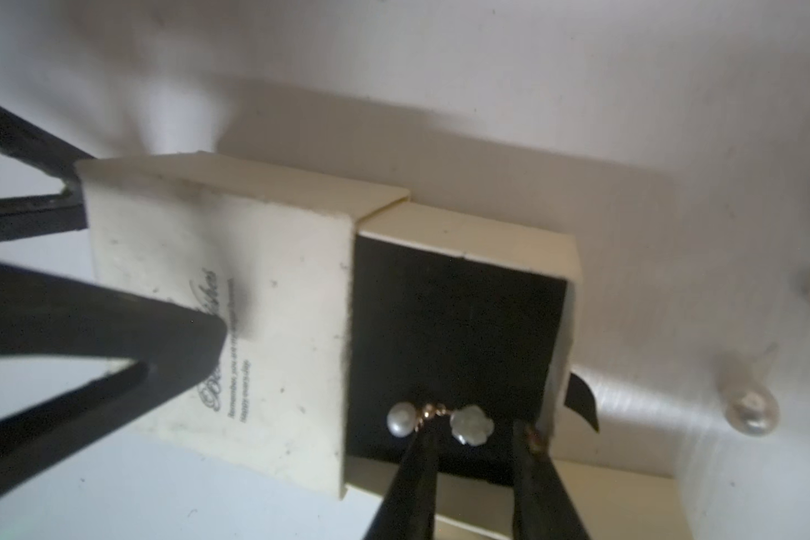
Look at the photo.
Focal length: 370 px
How far is the cream cardboard jewelry box near (295, 251) from my fingertips, in centimeters? No need to be exact. Answer: 6 centimeters
